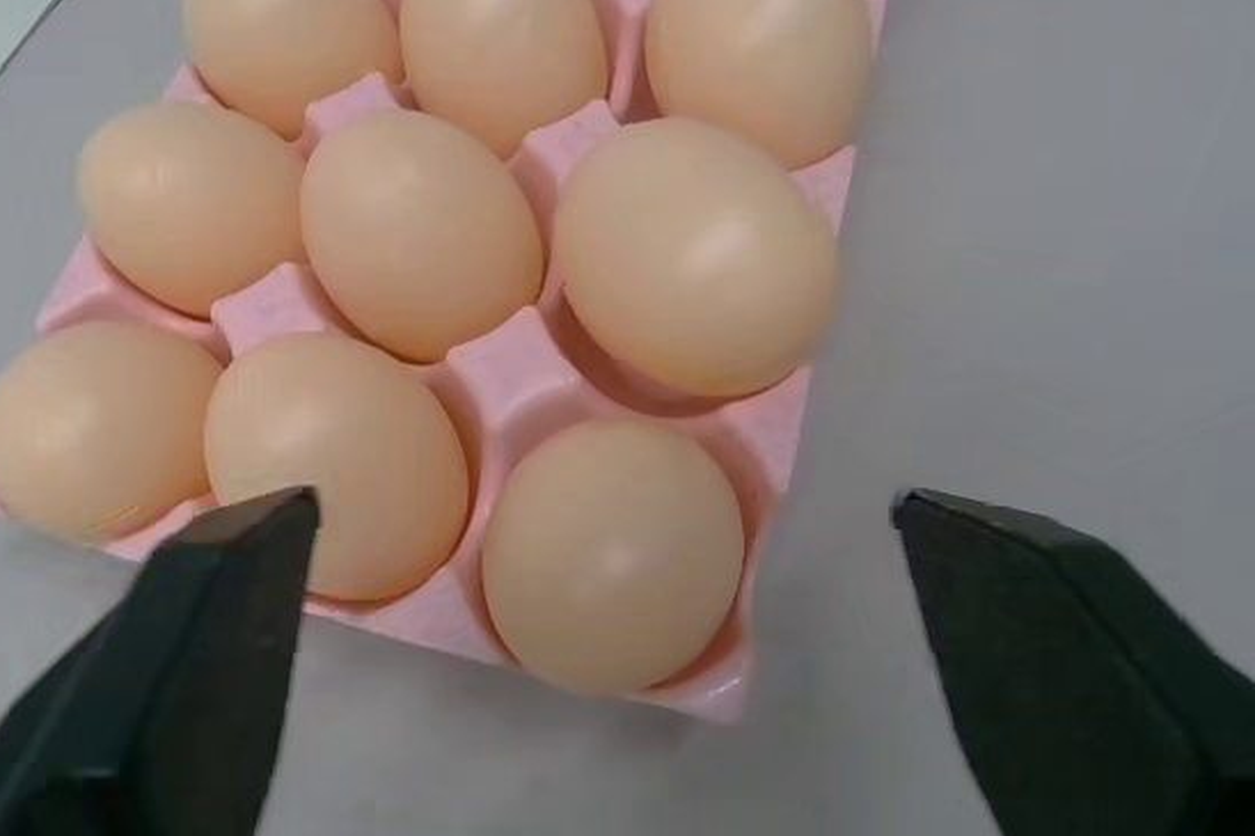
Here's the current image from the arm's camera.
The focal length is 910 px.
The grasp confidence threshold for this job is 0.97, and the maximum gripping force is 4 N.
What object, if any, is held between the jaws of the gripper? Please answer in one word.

Nothing

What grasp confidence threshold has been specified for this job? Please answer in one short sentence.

The specified grasp confidence threshold is 0.97.

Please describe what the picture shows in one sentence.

The picture shows light brown eggs resting in a pink tray on a grey surface, with two dark gripper jaws in the foreground.

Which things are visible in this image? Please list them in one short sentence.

Eggs, a pink egg tray, a grey surface and two dark gripper jaws are visible.

Ignore everything else; how wide is the corner egg near column 612, row 555?

3.6 cm

what is distance of the corner egg near column 612, row 555 to the camera

11.4 cm

